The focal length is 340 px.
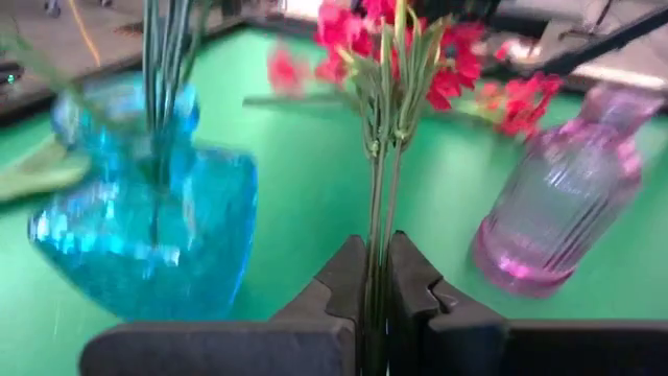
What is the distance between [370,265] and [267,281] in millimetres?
143

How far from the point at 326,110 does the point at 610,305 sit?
0.312 metres

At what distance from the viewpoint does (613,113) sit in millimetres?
163

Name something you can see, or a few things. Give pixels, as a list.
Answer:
- red-blossomed artificial flower spray (402, 63)

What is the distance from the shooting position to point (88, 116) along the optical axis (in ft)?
0.367

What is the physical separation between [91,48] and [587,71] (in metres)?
3.197

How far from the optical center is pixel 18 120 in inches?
12.76

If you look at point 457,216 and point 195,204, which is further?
point 457,216

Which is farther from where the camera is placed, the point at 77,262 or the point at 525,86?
the point at 525,86

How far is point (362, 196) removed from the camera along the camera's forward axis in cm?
28.6

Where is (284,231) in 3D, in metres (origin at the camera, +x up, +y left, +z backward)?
(-0.029, 0.039, -0.248)

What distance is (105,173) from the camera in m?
0.124

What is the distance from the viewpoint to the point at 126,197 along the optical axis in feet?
0.409

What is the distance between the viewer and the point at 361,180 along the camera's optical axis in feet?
0.992

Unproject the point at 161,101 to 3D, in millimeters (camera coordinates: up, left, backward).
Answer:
(31, 61, -117)

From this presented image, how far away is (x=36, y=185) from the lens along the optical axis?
24.8cm

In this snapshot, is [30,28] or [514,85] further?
[30,28]

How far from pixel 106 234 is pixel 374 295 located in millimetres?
99
